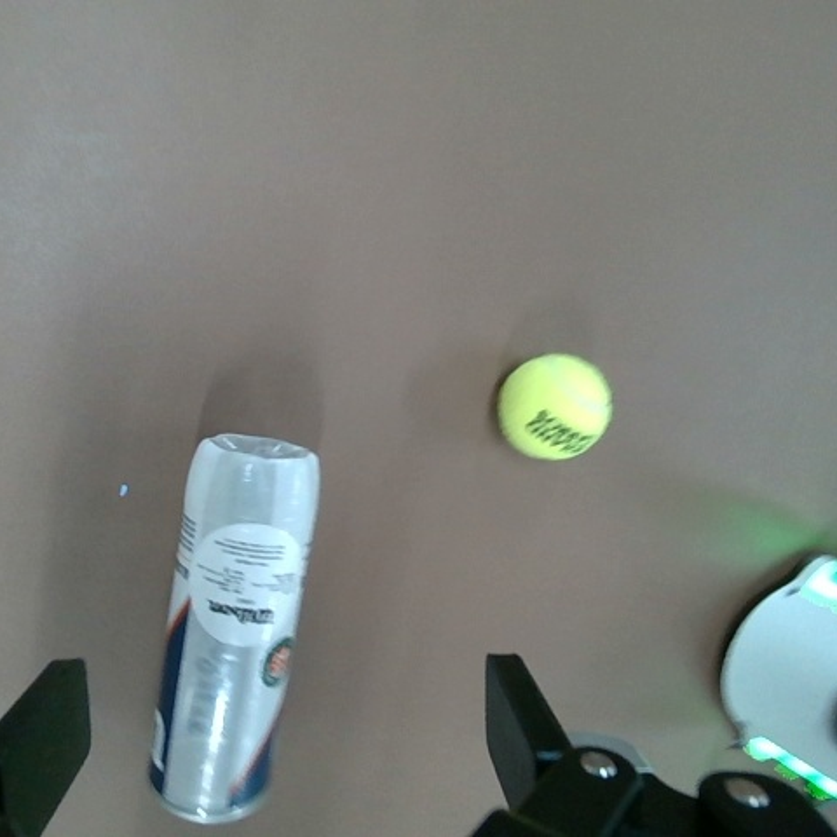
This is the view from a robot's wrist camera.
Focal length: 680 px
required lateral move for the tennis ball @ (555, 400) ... right
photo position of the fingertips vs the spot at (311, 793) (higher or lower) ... higher
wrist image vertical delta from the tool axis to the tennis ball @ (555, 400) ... 1.7 inches up
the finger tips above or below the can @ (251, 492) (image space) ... below
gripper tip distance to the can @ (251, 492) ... 7.8 inches
